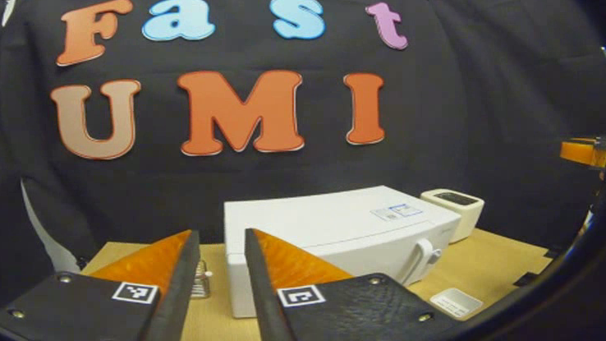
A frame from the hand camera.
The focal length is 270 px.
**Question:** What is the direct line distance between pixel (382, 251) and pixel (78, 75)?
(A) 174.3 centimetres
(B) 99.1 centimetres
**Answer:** (B) 99.1 centimetres

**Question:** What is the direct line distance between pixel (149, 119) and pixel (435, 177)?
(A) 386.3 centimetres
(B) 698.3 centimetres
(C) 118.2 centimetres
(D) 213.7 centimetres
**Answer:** (C) 118.2 centimetres

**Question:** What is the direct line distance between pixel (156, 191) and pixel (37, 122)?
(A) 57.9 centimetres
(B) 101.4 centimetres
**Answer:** (A) 57.9 centimetres

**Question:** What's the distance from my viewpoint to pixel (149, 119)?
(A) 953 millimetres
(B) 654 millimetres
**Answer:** (B) 654 millimetres

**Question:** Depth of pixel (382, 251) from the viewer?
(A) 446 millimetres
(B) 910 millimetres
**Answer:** (A) 446 millimetres

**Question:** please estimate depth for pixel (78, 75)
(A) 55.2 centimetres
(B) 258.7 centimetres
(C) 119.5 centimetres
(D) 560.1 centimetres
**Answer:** (A) 55.2 centimetres

